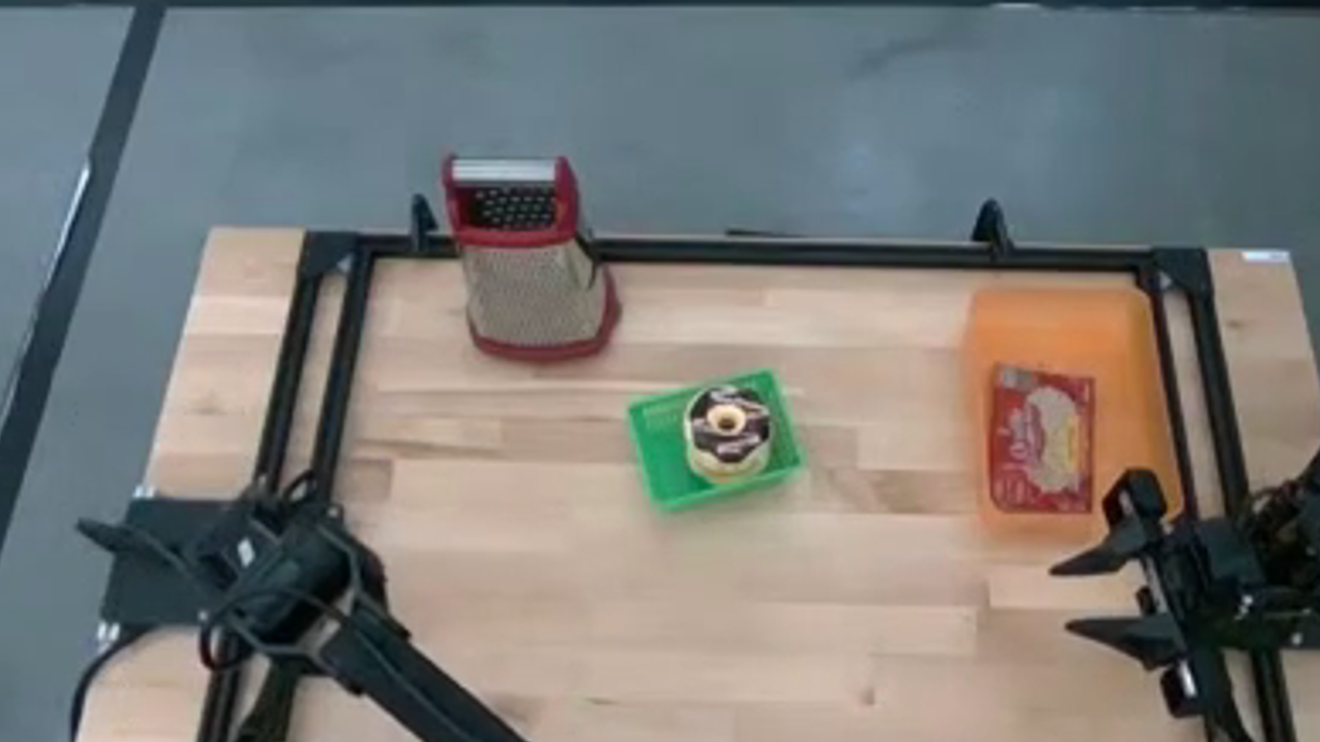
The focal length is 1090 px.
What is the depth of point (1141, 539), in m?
0.830
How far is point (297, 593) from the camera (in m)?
0.688
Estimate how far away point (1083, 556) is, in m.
0.838
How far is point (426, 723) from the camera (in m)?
0.652
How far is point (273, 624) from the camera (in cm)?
68.2
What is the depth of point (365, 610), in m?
0.658
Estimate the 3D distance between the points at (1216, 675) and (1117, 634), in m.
0.072
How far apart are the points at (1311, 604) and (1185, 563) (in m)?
0.107
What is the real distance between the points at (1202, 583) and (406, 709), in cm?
57.6
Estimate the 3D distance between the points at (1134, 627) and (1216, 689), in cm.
6.9
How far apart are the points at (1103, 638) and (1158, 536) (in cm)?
9.1
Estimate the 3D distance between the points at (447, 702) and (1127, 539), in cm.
51.7
